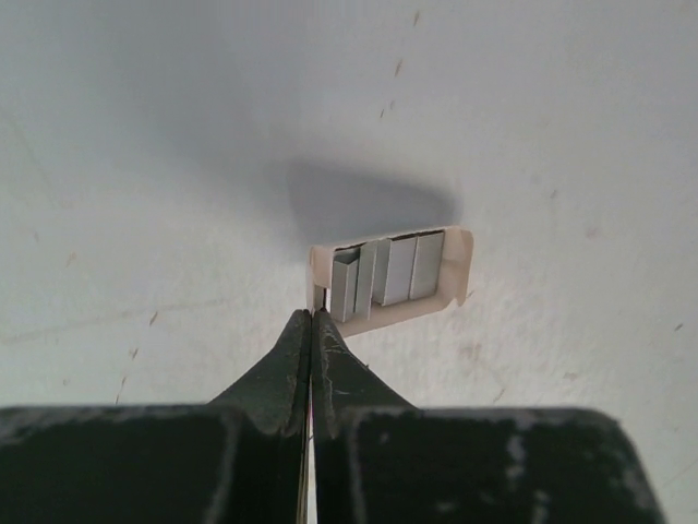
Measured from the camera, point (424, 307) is 7.2 in away.
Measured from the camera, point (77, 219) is 6.2 in away.
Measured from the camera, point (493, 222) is 7.3 in away.
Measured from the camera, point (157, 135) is 5.9 in away.
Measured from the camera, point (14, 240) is 6.2 in away.
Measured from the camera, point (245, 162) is 6.2 in away.
